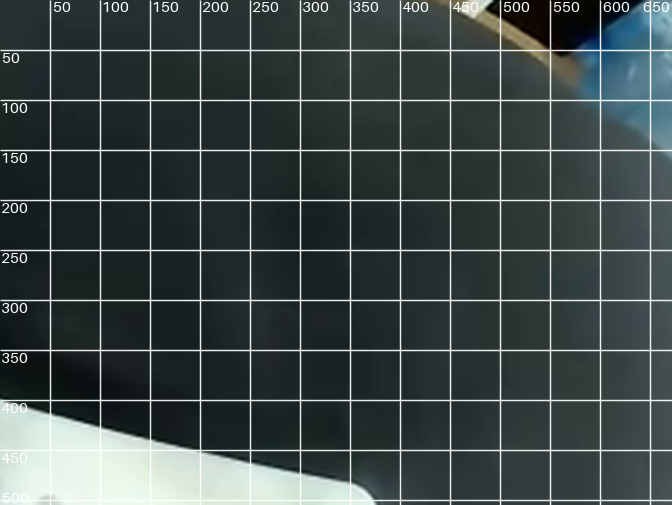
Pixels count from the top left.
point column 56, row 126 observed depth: 129 mm
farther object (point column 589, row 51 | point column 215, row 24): point column 589, row 51
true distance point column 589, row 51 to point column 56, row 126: 1749 mm
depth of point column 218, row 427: 121 mm
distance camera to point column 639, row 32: 1328 mm
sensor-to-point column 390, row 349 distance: 145 mm
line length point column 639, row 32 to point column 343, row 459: 1631 mm
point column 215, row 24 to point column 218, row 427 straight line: 119 mm
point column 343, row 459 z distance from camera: 130 mm
